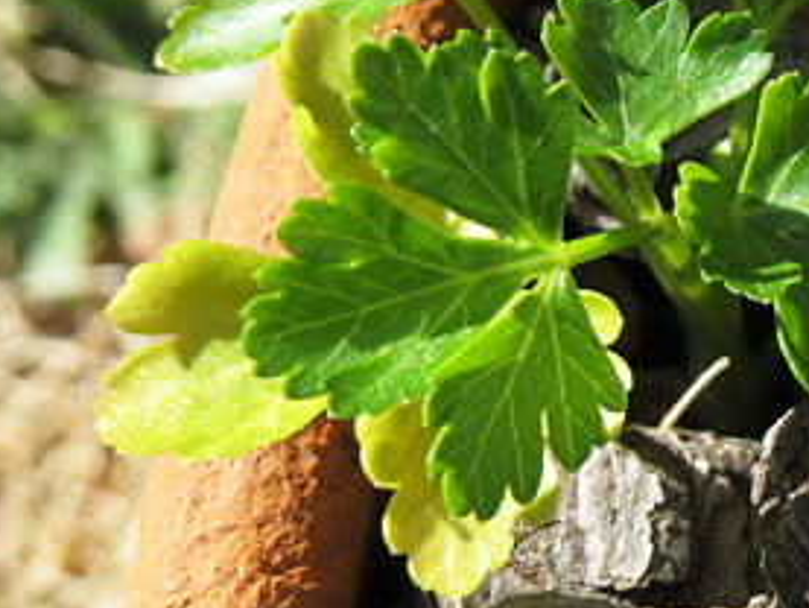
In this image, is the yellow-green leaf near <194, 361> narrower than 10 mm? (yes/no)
no
